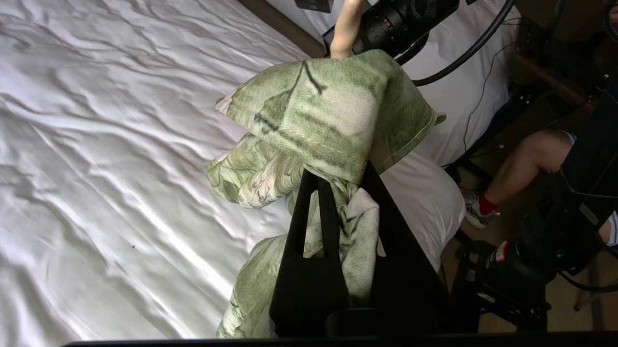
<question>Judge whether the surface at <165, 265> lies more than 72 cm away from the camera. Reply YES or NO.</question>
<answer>NO</answer>
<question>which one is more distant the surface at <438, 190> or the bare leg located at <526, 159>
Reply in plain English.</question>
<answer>Between the surface at <438, 190> and the bare leg located at <526, 159>, the more distant from the lens is the bare leg located at <526, 159>.</answer>
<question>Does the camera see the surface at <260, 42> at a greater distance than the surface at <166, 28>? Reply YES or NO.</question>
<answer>YES</answer>
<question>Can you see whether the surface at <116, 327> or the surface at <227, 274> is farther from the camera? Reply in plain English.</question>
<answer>Of the surface at <116, 327> and the surface at <227, 274>, the camera is farther from the surface at <227, 274>.</answer>
